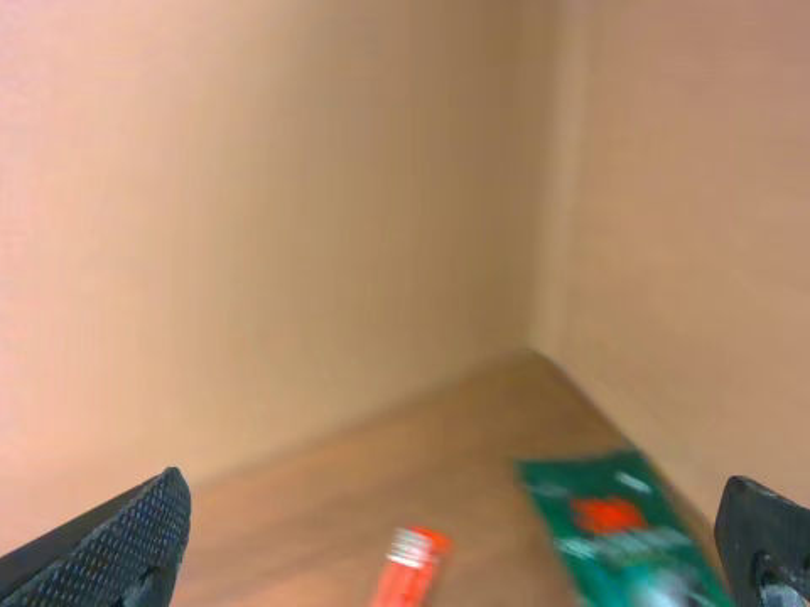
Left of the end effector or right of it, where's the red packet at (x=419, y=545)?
left

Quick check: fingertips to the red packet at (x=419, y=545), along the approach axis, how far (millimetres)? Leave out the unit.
289

